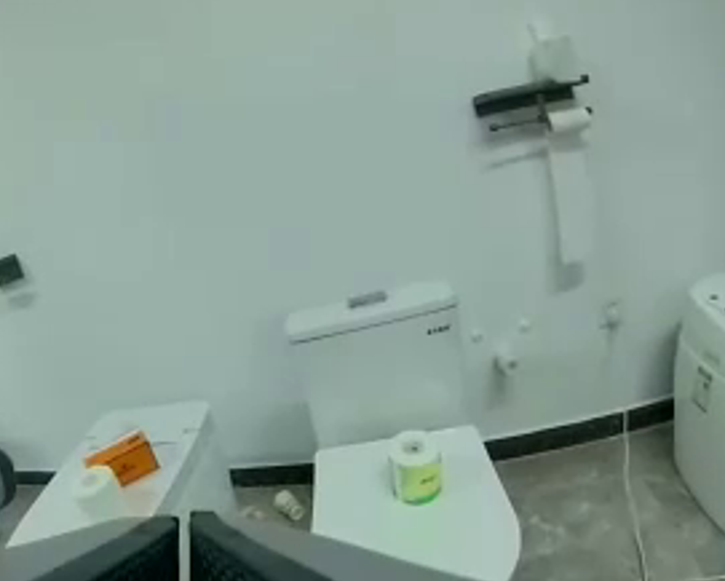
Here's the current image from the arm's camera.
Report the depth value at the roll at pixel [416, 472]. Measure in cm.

71.4 cm

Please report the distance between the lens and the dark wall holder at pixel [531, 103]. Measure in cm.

107.6 cm

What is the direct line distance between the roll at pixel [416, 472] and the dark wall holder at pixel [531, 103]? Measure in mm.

934 mm

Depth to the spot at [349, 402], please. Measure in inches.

36.6 in

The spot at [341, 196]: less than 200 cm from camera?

yes

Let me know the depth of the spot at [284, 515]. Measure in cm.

126.1 cm

